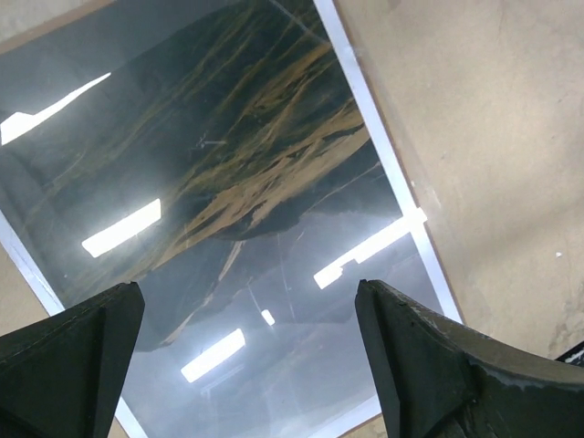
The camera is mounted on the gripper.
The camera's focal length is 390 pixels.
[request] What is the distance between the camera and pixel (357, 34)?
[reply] 0.309 meters
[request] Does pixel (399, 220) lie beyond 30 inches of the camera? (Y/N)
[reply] N
